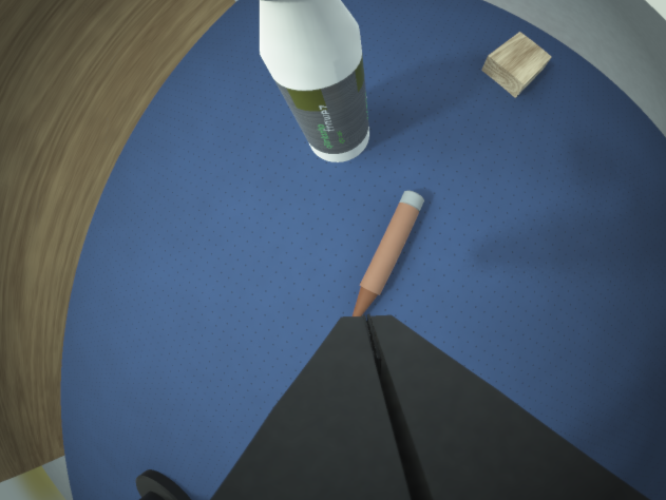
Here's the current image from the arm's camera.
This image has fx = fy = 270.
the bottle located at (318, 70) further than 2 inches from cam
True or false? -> true
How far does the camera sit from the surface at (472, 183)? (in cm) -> roughly 18.3 centimetres
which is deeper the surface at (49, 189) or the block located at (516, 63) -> the surface at (49, 189)
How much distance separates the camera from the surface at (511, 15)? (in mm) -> roughly 186 millimetres
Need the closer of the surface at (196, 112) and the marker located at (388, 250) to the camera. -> the marker located at (388, 250)
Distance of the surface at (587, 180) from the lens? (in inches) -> roughly 6.5 inches
